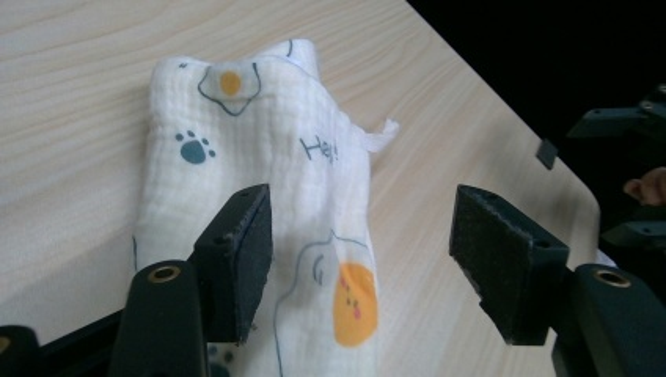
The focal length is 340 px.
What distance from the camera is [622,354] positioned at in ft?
0.158

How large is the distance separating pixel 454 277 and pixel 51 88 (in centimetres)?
23.9

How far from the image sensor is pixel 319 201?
0.142 m

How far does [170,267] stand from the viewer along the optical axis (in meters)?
0.068

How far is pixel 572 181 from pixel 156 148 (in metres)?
0.401

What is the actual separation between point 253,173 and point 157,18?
0.450ft

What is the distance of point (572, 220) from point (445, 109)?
0.165 meters

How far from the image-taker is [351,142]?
0.599ft

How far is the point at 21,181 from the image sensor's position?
133 millimetres

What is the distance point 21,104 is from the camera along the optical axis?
14.6 centimetres

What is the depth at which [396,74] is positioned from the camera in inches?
11.94

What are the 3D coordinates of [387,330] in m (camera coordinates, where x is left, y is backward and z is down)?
(-0.028, -0.176, 0.073)

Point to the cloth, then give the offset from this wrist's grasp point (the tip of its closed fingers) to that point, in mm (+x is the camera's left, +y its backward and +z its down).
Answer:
(259,157), offset (41, -33, -21)

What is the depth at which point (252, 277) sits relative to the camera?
0.266 ft

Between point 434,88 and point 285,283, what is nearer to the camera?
point 285,283

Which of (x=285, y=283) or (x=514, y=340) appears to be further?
(x=285, y=283)

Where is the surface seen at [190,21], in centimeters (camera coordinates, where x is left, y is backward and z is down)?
(9.2, -22.0, -10.9)

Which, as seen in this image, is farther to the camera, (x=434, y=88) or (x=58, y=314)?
(x=434, y=88)
